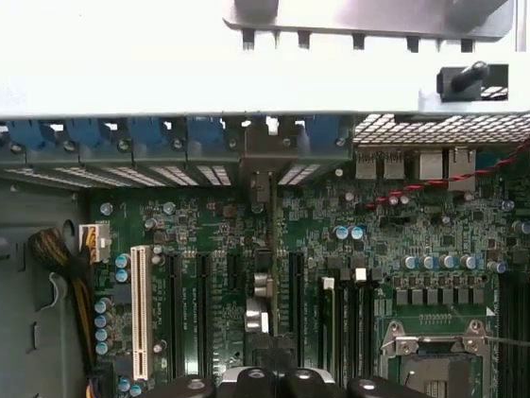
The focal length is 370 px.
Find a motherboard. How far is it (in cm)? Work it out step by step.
Location: (385, 288)
Opposite edges: (95, 273), (501, 292)
Apparent size = sqrt((501 - 95)^2 + (292 - 273)^2) = 406 px
Actual size: about 27.6 cm
Depth = focal length * actual size / apparent size = 370 * 27.6 / 406 = 25.2 cm
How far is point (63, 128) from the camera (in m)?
0.14
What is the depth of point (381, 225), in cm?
24.9
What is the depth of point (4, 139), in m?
0.14
